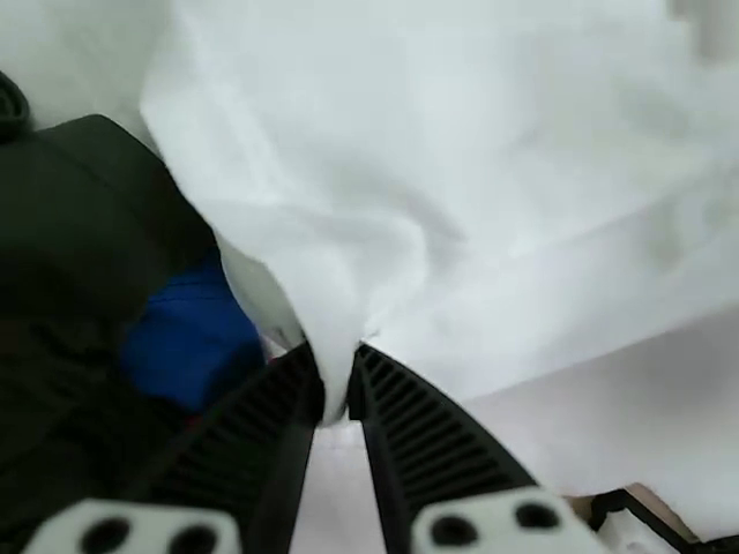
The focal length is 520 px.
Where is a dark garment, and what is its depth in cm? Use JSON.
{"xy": [98, 230], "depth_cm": 16.2}
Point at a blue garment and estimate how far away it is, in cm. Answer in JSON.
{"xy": [193, 345], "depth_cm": 19.3}
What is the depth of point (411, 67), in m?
0.163
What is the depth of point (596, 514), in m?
0.254
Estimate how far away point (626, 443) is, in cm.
23.4
